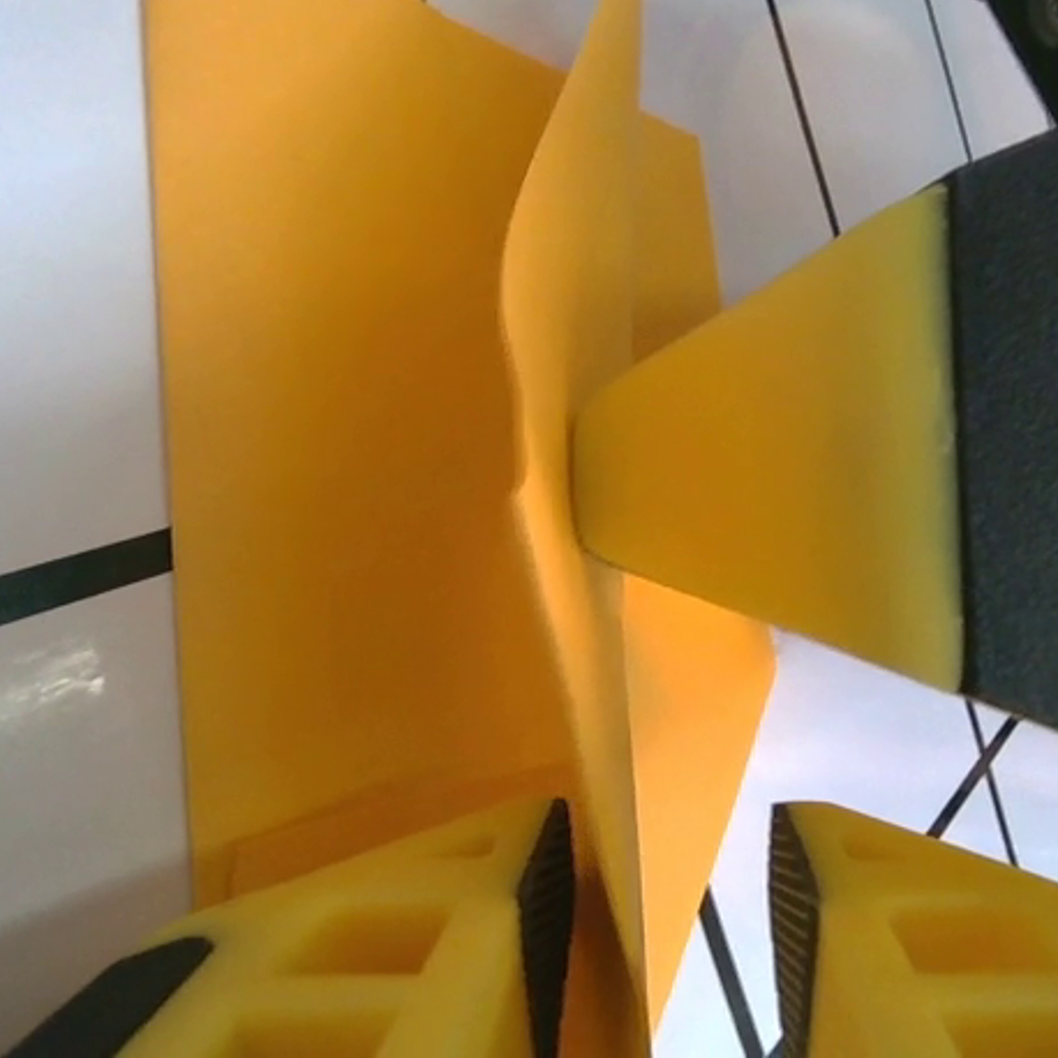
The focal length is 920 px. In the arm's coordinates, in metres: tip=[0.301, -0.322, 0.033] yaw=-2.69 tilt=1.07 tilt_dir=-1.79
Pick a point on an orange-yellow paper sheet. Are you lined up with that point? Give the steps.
Orange-yellow paper sheet: at (410, 654)
Where the gripper would land if it went straight down: (513, 833)
Offset right in the picture: about -0.017 m
Offset up in the picture: about 0.020 m
Picture right, in the arm's axes = (cos(yaw), sin(yaw)) = (cos(-2.69), sin(-2.69)) = (-0.900, -0.436)
Picture up, in the arm's axes = (-sin(yaw), cos(yaw)) = (0.436, -0.900)
Move = offset right * picture right + offset up * picture up = -0.017 * (-0.900, -0.436) + 0.020 * (0.436, -0.900) = (0.024, -0.011) m
Goal = tip + move = (0.301, -0.322) + (0.024, -0.011) = (0.325, -0.333) m
Distance to move = sqrt(0.024^2 + (-0.011)^2) = 0.026 m
Lined up (within 0.02 m)? 0.026 >= 0.02, so no
